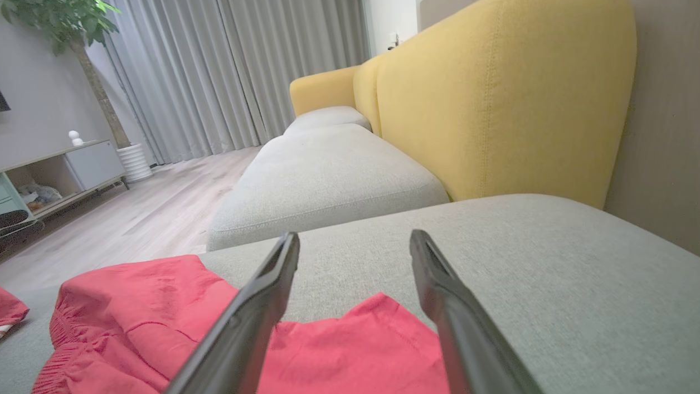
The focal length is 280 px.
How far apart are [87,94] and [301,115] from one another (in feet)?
7.376

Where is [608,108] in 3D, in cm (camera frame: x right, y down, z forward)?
(46.4, -15.9, 48.5)

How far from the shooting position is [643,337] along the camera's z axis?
0.174 metres

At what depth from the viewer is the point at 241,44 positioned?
3.247m

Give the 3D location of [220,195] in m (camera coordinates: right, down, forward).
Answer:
(-0.900, -0.010, 1.918)

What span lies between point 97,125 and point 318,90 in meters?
2.317

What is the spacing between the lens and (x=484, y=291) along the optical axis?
9.20 inches

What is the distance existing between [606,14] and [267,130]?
353.3 centimetres

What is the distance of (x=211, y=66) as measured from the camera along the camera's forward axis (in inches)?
129.44

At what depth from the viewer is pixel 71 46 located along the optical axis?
2503 millimetres

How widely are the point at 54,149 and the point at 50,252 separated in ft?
4.365

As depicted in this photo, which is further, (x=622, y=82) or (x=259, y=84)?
(x=259, y=84)

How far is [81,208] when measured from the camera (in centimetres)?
227.6

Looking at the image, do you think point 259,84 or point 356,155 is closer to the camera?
point 356,155

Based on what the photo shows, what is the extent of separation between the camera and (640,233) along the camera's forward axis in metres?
0.299

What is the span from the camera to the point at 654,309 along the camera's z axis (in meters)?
0.193

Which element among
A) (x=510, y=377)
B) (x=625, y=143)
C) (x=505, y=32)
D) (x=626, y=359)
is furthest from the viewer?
(x=625, y=143)

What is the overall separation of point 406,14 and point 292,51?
1.929 meters

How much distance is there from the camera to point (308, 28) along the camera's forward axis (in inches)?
128.08

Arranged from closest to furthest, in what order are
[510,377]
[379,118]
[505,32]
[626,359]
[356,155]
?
1. [510,377]
2. [626,359]
3. [505,32]
4. [356,155]
5. [379,118]

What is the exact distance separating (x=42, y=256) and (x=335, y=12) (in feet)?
11.107

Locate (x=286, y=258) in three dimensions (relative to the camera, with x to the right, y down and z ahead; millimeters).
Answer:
(-22, 21, 91)

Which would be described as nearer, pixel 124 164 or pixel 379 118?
pixel 379 118
